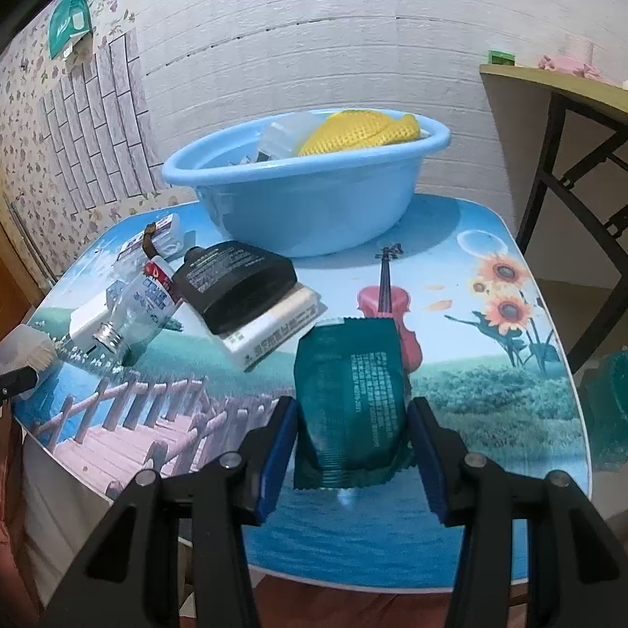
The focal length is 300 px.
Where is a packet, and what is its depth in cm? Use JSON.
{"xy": [349, 378], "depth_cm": 12.3}
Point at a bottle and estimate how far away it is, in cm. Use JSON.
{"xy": [148, 302], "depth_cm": 17.7}
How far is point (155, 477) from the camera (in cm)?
6.3
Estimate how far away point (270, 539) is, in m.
0.103
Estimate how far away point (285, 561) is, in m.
0.096
